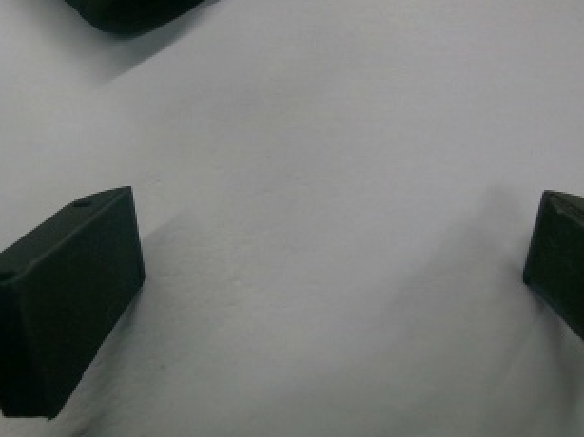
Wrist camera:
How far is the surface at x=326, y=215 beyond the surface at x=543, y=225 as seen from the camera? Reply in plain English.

The surface at x=326, y=215 is farther from the camera than the surface at x=543, y=225 by 0.027 metres.

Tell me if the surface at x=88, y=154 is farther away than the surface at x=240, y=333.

Yes

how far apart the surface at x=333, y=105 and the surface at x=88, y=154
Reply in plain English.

The Euclidean distance from the surface at x=333, y=105 to the surface at x=88, y=154 measures 0.070 metres.

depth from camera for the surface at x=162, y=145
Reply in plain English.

The surface at x=162, y=145 appears at a camera distance of 0.116 metres.

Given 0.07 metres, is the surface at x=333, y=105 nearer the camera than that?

No

